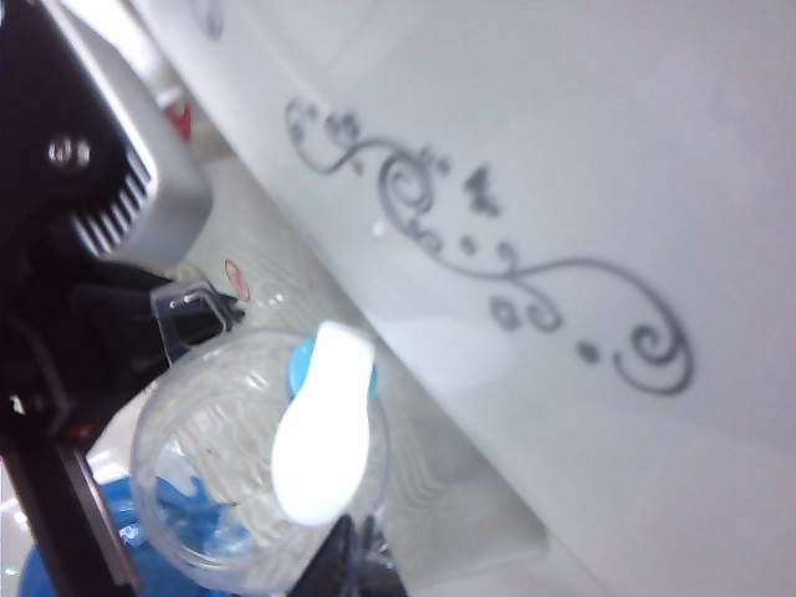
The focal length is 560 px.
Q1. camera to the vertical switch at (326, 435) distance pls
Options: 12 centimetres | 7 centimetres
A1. 12 centimetres

